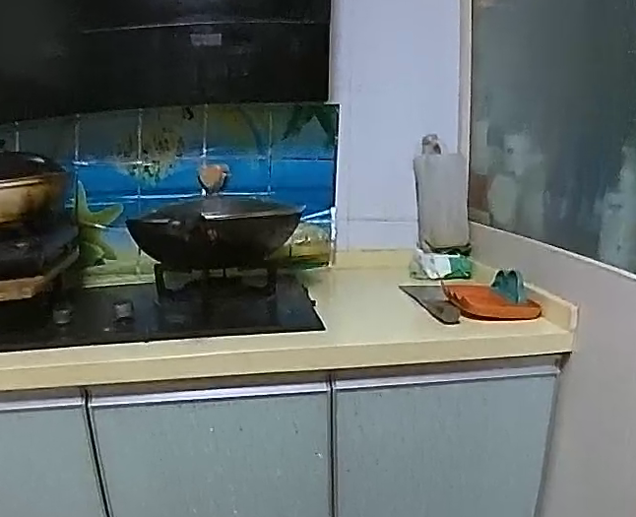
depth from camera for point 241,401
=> I'd estimate 86.0 cm.
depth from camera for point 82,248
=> I'd estimate 134.0 cm.
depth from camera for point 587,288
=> I'd estimate 88.0 cm.
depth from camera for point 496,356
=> I'd estimate 90.7 cm.
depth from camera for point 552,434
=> I'd estimate 95.6 cm.
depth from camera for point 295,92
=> I'd estimate 123.1 cm.
